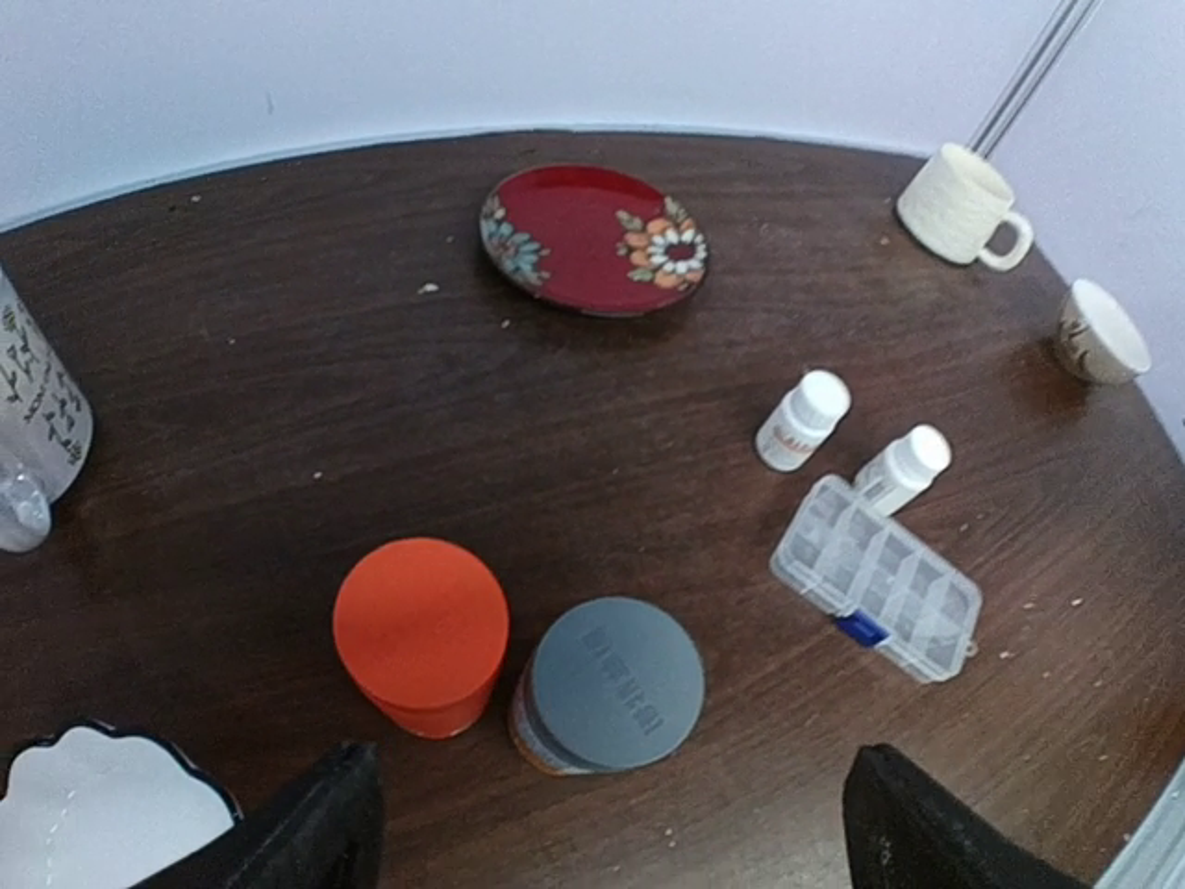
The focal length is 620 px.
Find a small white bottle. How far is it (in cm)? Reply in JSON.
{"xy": [804, 417], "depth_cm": 32.1}
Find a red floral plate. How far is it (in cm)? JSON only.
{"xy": [589, 239], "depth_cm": 41.0}
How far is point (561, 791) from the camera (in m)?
0.25
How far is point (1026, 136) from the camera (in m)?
0.65
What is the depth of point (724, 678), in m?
0.29
